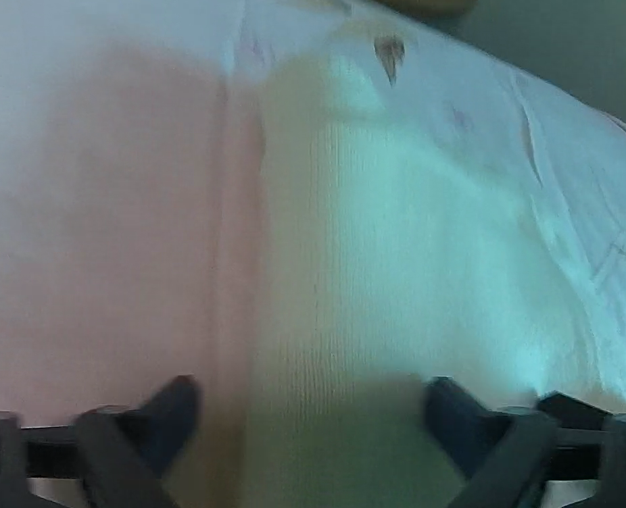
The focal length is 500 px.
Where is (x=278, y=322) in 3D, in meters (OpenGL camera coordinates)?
(-0.010, -0.020, -0.146)

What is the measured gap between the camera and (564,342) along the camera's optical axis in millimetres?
196

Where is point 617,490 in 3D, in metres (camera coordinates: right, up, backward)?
(0.047, -0.036, -0.062)

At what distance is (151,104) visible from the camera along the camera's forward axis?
229 mm

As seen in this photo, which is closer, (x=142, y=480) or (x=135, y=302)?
(x=142, y=480)

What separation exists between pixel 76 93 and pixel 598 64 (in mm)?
1393

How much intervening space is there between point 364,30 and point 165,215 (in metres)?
0.251

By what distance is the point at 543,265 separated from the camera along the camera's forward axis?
0.225 meters

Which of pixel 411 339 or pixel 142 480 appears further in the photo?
pixel 411 339

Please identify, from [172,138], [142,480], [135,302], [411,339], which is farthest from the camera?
[172,138]

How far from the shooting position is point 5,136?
18.2 centimetres

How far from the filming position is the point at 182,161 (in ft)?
0.713

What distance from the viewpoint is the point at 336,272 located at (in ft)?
0.496

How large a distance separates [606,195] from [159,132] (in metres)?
0.376

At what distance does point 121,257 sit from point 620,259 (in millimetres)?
356

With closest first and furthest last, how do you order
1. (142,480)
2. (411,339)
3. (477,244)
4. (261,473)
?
1. (142,480)
2. (261,473)
3. (411,339)
4. (477,244)

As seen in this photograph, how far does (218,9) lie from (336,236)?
227mm

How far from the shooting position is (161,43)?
10.22 inches

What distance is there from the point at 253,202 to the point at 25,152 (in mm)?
102

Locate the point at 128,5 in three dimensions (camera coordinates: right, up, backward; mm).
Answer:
(-113, 153, -269)

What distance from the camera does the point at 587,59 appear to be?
3.812ft

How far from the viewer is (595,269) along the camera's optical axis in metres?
0.321
